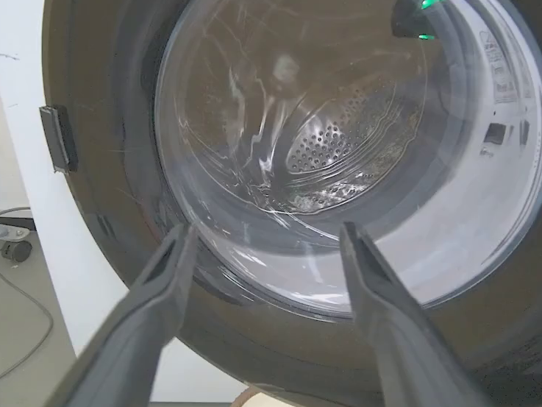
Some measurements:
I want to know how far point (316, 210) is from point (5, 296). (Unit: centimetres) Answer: 77.2 centimetres.
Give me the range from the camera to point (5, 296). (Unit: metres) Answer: 0.796 metres.
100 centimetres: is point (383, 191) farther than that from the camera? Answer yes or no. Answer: No.
